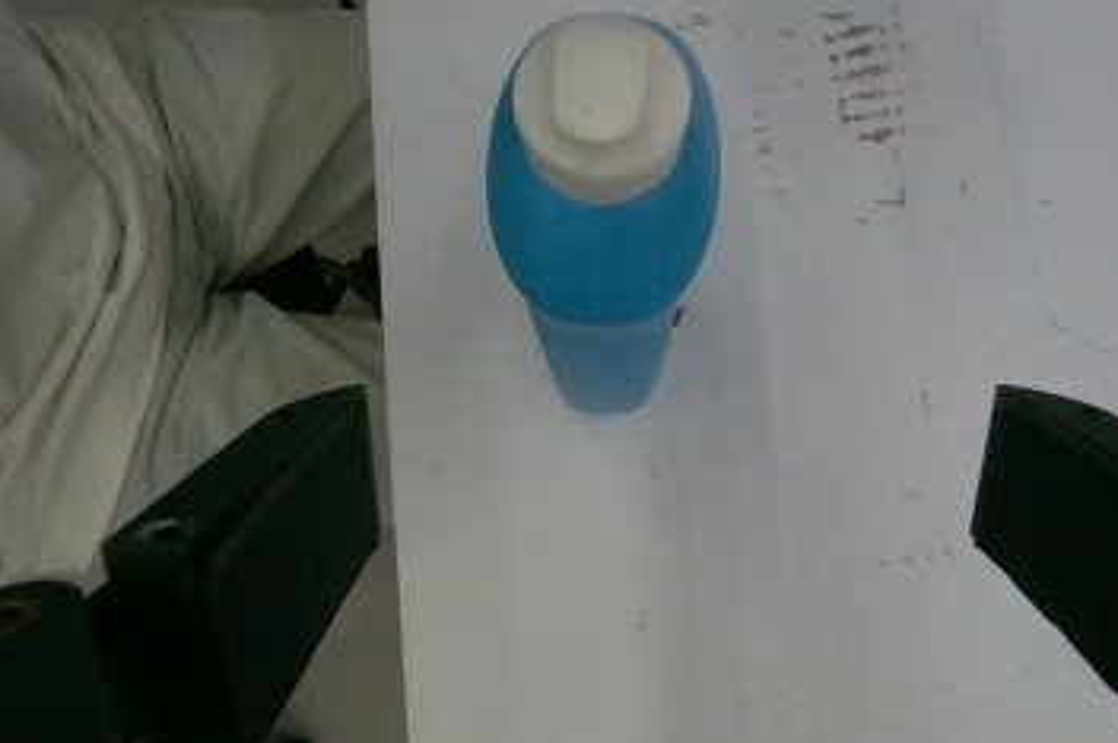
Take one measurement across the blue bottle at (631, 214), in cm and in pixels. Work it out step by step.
Real span ≈ 4.8 cm
Edges: (490, 214), (713, 214)
Span in pixels = 713 − 490 = 223 px
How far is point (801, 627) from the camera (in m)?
0.289
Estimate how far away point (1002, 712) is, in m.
0.283
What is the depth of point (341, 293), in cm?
56.7
